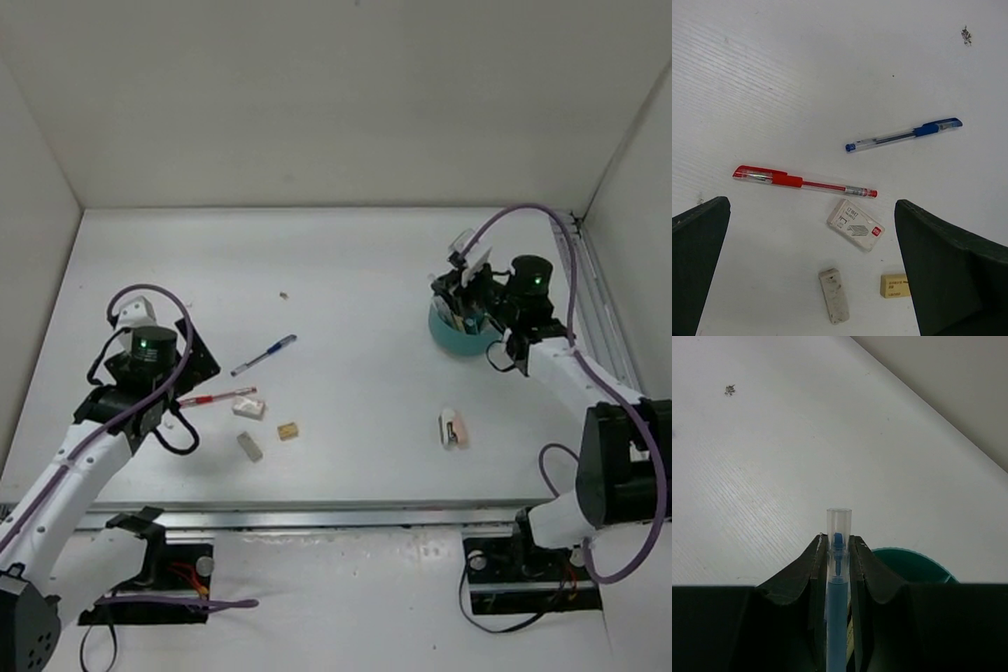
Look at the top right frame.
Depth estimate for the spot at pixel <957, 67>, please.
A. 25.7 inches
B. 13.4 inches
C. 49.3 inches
B. 13.4 inches

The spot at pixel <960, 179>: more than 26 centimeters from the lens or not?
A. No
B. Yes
B. Yes

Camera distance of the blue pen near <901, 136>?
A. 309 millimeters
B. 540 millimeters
A. 309 millimeters

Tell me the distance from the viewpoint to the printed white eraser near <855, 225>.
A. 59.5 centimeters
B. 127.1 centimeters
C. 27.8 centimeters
C. 27.8 centimeters

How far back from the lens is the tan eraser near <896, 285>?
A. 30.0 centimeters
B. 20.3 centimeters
A. 30.0 centimeters

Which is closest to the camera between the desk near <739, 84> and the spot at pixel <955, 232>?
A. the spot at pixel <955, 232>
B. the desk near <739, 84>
A. the spot at pixel <955, 232>

